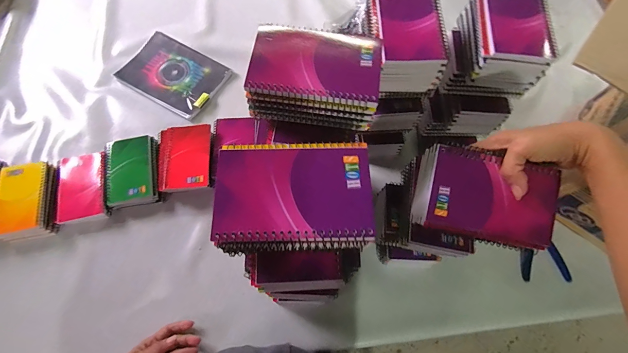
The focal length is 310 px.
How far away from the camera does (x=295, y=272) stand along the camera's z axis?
0.944ft

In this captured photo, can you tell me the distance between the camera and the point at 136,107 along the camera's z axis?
0.68 m

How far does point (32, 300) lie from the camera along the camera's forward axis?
55.1 cm

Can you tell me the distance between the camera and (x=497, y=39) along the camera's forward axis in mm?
399

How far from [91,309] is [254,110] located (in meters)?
0.49

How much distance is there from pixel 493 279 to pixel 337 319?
0.970 feet

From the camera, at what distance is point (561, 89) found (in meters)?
0.78

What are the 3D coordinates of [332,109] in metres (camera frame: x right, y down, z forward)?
(0.018, -0.068, 0.313)

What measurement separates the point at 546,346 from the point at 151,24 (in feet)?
5.54

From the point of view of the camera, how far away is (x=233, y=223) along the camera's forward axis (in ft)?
0.82

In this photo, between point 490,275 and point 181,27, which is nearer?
point 490,275

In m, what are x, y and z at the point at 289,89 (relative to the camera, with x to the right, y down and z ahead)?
(-0.024, -0.084, 0.299)

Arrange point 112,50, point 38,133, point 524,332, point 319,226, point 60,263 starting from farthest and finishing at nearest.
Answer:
point 524,332 → point 112,50 → point 38,133 → point 60,263 → point 319,226

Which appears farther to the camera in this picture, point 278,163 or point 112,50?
point 112,50

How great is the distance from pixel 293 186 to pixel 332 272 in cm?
9.2

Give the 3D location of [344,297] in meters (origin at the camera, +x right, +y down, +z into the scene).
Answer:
(0.055, 0.215, 0.553)

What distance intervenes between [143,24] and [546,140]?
852 millimetres

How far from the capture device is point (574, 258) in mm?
573

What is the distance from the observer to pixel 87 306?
0.54 metres

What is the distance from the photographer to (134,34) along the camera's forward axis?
0.74 meters

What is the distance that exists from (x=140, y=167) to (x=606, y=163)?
0.70 meters

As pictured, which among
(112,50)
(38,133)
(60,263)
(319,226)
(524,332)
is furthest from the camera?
(524,332)
